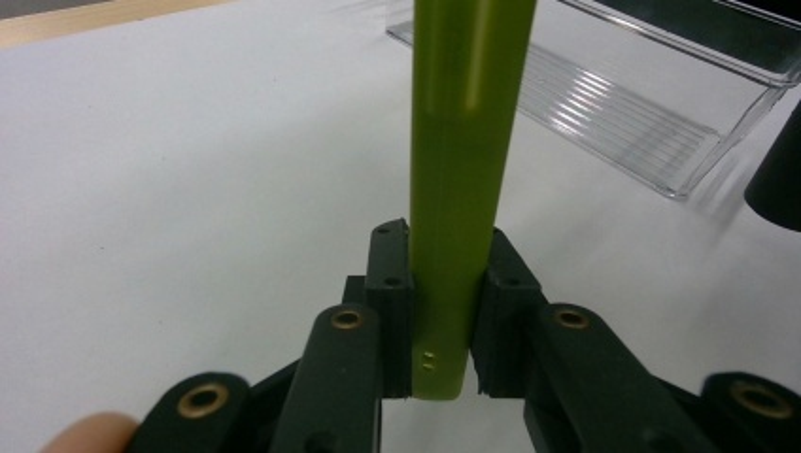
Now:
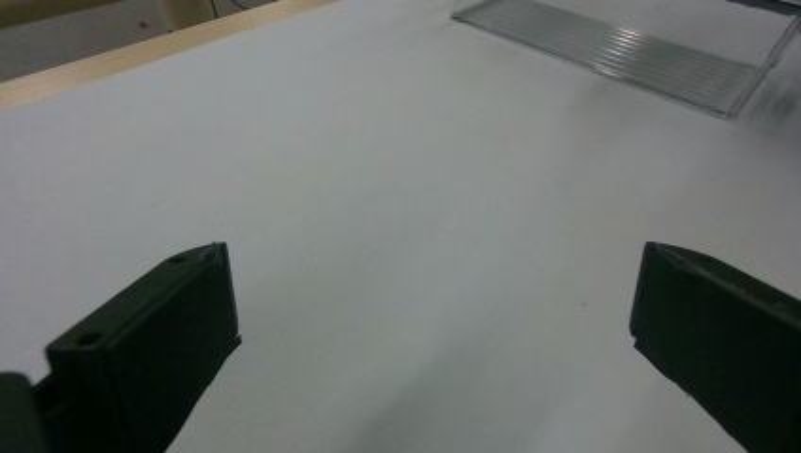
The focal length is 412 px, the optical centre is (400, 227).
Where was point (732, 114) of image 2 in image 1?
[682, 193]
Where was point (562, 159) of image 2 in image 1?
hidden
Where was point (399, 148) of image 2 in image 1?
[261, 206]
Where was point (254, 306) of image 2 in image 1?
out of view
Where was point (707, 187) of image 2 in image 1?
[636, 297]
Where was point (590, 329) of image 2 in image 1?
out of view
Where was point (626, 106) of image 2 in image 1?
[563, 170]
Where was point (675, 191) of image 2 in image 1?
[596, 300]
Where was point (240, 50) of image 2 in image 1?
[110, 45]
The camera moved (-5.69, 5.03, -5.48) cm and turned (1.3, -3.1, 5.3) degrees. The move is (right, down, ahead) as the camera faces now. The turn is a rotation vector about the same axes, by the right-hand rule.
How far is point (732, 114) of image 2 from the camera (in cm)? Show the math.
Match in image 1: (682, 193)
Lens distortion: small
With the camera's turn undone = (682, 193) rotated by (-1.3, 3.1, -5.3) degrees = (711, 173)
Parallax in y = 173 - 114 = 59 px
Pixels from centre = 173 - 227 = -54 px
Depth = (focal length × move down - pixels from centre × move ahead) / parallax = (412 × 5.03 - (-54) × (-5.48)) / 59 = (2072.36 - 295.92) / 59 = 1776.44 / 59 = 30.1 cm
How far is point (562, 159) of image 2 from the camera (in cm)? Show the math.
Match in image 1: hidden, so can't triangulate
Estimated depth ≈ 25.8 cm
